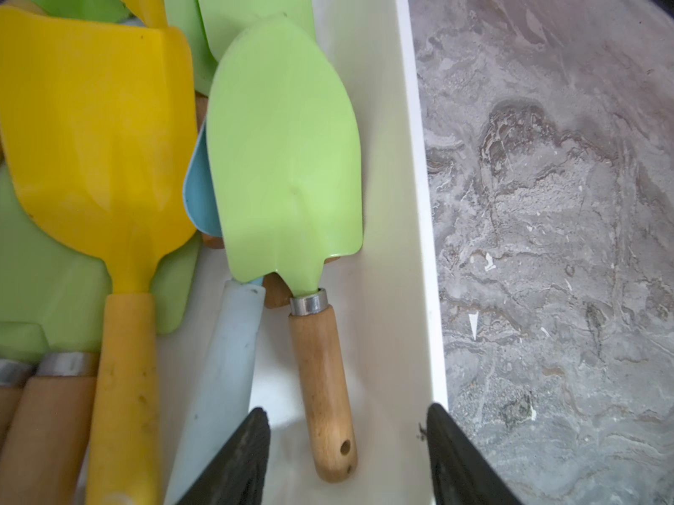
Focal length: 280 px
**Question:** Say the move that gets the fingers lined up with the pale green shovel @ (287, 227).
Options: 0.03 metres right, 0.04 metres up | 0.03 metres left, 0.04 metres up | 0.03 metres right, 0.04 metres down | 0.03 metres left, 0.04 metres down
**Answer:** 0.03 metres left, 0.04 metres up

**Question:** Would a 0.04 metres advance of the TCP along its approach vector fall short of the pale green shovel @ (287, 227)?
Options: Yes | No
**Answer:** Yes

